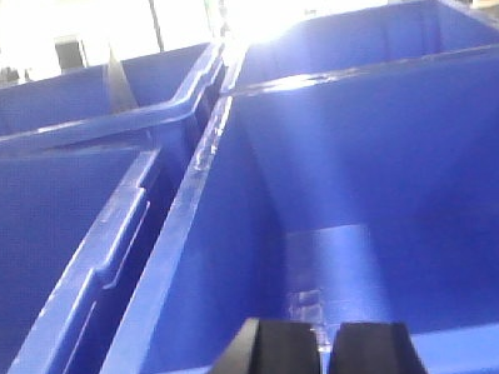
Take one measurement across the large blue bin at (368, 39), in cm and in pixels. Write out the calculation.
Actual span ≈ 33.7 cm
Endpoints: (237, 60), (495, 19)
Span in the image = √((495 − 237)² + (60 − 19)²) = 261 px
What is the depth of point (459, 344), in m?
0.231
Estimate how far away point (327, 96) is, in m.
0.633
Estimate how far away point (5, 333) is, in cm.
59.4
